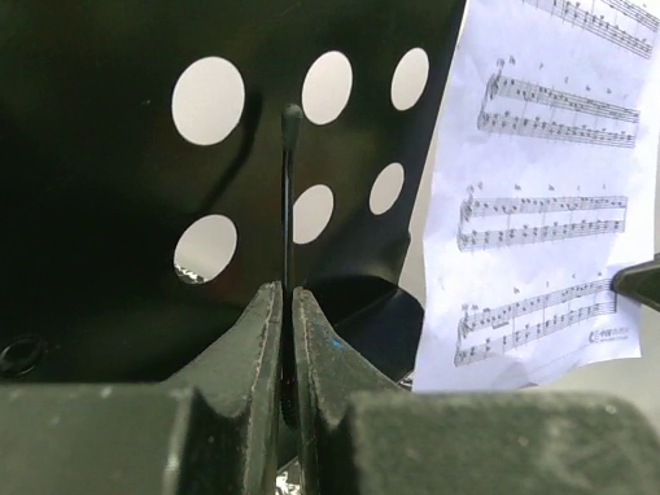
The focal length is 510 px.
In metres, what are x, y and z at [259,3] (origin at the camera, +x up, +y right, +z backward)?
(0.060, -0.017, -0.122)

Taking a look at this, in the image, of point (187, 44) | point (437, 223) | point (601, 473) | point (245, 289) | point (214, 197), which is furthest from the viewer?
point (437, 223)

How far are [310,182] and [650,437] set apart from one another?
13.9 cm

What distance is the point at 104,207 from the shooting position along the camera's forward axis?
11.5cm

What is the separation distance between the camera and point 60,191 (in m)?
0.105

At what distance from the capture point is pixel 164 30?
107 millimetres

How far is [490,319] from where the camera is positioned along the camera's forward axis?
242 millimetres

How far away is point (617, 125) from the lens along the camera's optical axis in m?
0.278

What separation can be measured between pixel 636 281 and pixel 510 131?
0.543 feet

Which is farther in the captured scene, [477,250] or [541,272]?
[541,272]

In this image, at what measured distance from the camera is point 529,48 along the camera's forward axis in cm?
21.2

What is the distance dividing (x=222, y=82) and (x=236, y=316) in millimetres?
78

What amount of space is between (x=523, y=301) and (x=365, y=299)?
3.35 inches

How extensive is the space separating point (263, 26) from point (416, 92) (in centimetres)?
7.9

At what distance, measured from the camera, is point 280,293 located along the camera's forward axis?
137mm

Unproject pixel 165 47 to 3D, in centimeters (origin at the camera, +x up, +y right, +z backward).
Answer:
(4.4, -3.6, -10.8)

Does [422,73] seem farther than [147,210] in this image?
Yes

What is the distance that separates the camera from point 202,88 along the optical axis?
12.0 cm

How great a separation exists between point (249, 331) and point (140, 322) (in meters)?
0.049

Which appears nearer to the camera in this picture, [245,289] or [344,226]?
[245,289]

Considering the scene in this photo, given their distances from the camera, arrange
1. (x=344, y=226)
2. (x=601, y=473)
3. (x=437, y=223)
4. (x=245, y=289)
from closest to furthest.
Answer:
(x=601, y=473), (x=245, y=289), (x=344, y=226), (x=437, y=223)

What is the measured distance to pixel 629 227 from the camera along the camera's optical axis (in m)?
0.317

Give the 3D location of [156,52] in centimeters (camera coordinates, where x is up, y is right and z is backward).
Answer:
(4.3, -3.8, -10.7)
